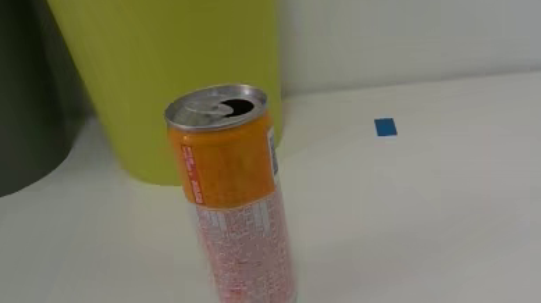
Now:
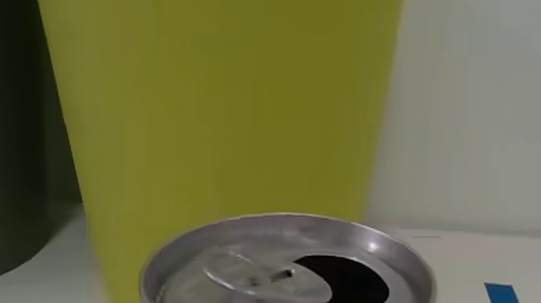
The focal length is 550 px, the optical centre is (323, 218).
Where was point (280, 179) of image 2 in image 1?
[217, 74]
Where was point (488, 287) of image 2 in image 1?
[376, 121]
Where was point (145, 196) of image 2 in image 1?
[139, 99]
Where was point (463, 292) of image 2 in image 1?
[359, 127]
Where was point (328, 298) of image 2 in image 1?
[231, 111]
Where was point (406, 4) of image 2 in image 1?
out of view
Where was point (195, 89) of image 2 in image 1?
[155, 29]
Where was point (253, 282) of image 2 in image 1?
[205, 110]
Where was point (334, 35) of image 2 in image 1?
out of view
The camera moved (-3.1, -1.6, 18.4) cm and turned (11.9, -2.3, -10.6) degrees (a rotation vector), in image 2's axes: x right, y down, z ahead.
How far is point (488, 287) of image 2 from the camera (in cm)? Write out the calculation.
Same point in image 1: (376, 121)
Lens distortion: small
Corrected for the turn = (376, 121) rotated by (-11.9, 2.3, 10.6) degrees = (404, 249)
Parallax in x = 404 − 488 = -84 px
Pixels from centre = 404 − 323 = 81 px
Depth = (focal length × move right − pixels from centre × move ahead) / parallax = (550 × (-3.1) − 81 × 18.4) / (-84) = (-1705 − 1490.4) / (-84) = -3195.4 / (-84) = 38.0 cm
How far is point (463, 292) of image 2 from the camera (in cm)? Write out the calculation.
Same point in image 1: (359, 127)
Lens distortion: small
Corrected for the turn = (359, 127) rotated by (-11.9, 2.3, 10.6) degrees = (386, 251)
Parallax in x = 386 − 463 = -77 px
Pixels from centre = 386 − 323 = 63 px
Depth = (focal length × move right − pixels from centre × move ahead) / parallax = (550 × (-3.1) − 63 × 18.4) / (-77) = (-1705 − 1159.2) / (-77) = -2864.2 / (-77) = 37.2 cm
